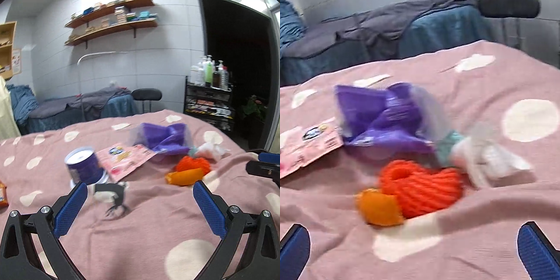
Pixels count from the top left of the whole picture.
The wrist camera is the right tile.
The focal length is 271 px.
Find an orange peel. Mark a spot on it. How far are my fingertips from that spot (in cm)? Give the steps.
Where the fingertips would meet: at (415, 227), depth ≈ 12.9 cm
Orange peel: at (380, 207), depth ≈ 23.6 cm
Forward = object depth - fingertip depth = 23.6 - 12.9 = 10.7 cm
Right of the fingertips ≈ -3.1 cm
Down from the fingertips ≈ 1.2 cm
Distance = √(forward² + right² + down²) = √(10.7² + (-3.1)² + 1.2²) = 11.2 cm
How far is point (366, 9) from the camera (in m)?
1.911
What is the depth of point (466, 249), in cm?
17.5
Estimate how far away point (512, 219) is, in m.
0.183
